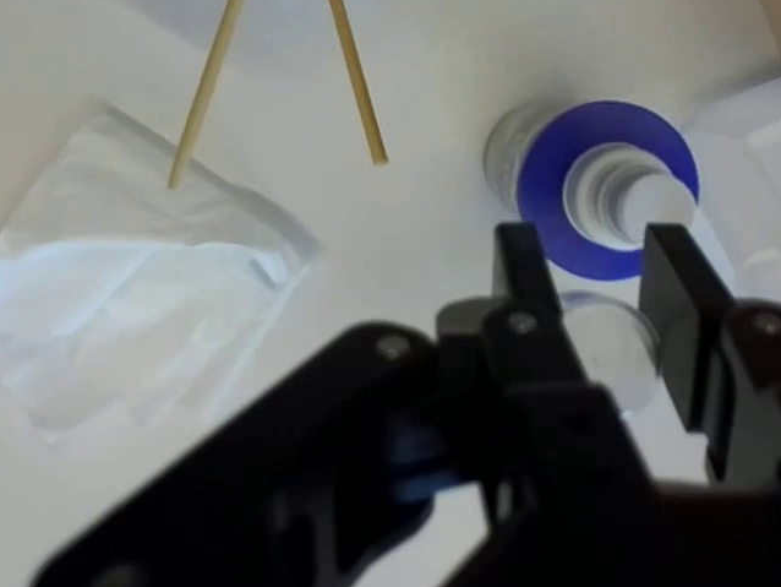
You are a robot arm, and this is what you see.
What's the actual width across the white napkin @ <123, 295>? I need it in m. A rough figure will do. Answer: The white napkin @ <123, 295>: about 0.11 meters.
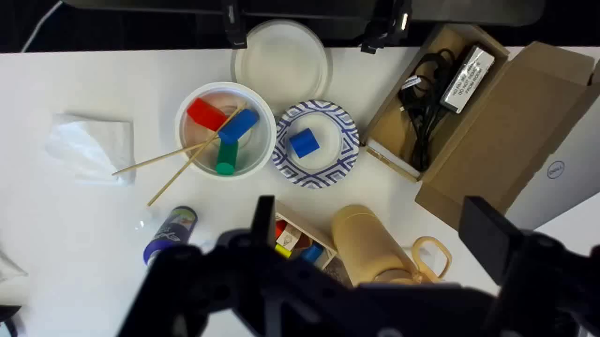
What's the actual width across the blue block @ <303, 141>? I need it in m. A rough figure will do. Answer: The blue block @ <303, 141>: about 0.04 meters.
